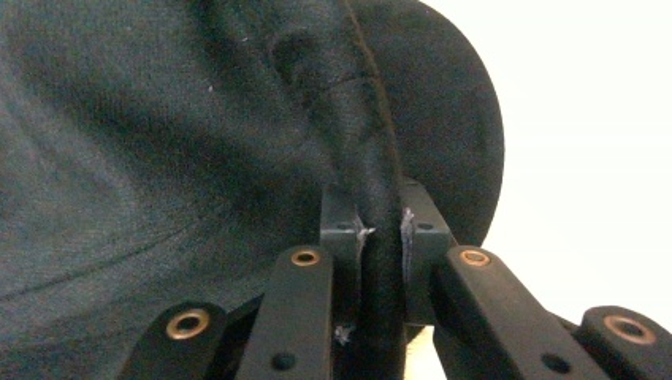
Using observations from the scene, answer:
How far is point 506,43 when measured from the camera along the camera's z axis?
18.3cm

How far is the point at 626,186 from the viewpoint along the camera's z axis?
168mm

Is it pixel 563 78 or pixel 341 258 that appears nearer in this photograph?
pixel 341 258

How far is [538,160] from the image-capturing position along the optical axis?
17.4 cm

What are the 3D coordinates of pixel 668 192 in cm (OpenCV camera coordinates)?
(16.1, 0.1, 16.6)

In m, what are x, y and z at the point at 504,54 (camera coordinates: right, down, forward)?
(0.090, -0.072, 0.182)

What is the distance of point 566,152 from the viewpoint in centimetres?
17.3

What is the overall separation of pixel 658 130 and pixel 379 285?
0.18m

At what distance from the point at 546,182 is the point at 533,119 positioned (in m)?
0.03

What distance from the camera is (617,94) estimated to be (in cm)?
17.2

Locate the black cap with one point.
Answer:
(238, 119)

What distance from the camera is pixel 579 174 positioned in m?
0.17

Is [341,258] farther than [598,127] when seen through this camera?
No

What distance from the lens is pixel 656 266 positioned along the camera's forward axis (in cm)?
16.4

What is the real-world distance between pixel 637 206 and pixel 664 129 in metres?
0.04

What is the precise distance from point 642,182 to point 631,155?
14 mm

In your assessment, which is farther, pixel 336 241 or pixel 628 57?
pixel 628 57

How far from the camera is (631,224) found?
167 mm
